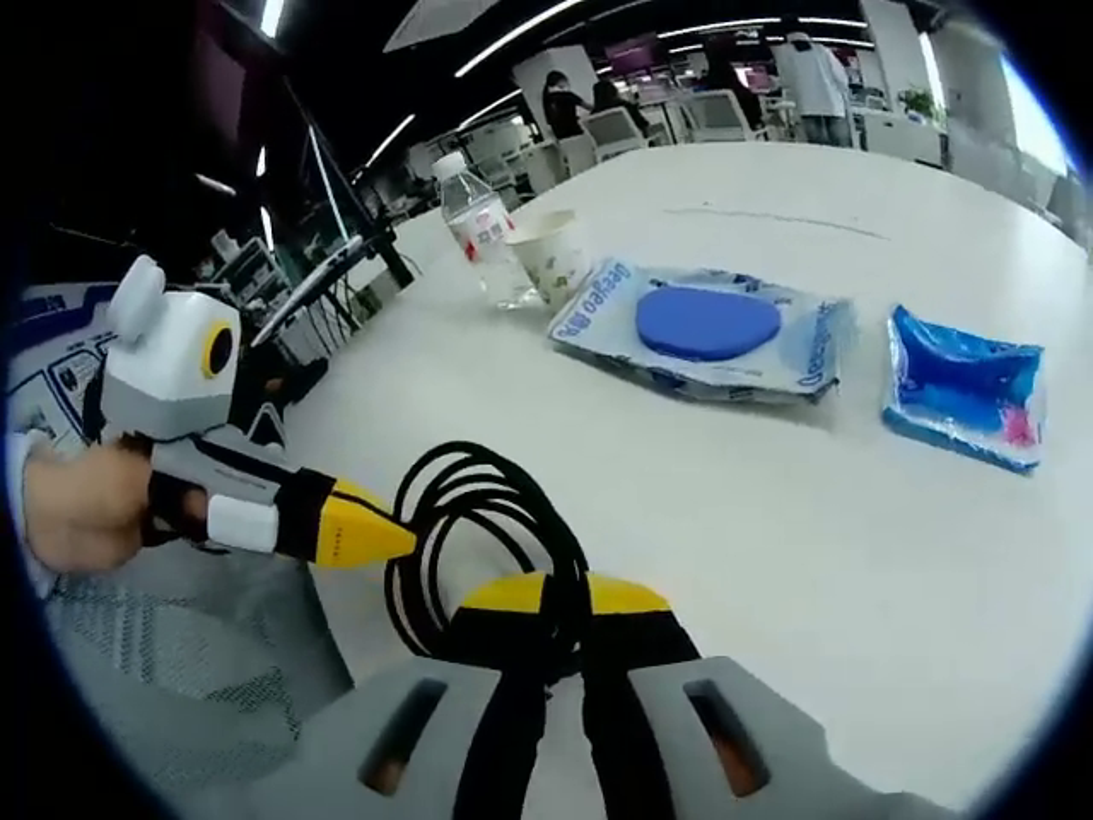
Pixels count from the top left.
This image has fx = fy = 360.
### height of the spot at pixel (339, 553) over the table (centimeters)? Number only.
7.4

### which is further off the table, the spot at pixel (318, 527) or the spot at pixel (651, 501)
spot at pixel (318, 527)

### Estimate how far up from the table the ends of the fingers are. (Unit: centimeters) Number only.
3.3

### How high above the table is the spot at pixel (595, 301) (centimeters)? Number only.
1.6

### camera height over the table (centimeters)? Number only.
15.8

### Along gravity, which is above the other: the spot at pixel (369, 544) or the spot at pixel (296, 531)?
spot at pixel (296, 531)

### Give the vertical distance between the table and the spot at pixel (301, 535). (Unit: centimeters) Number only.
9.1

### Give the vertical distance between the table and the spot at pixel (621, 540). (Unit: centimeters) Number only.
0.0

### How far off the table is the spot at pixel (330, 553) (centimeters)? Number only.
7.7

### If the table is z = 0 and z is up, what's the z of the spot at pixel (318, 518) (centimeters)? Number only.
8.9

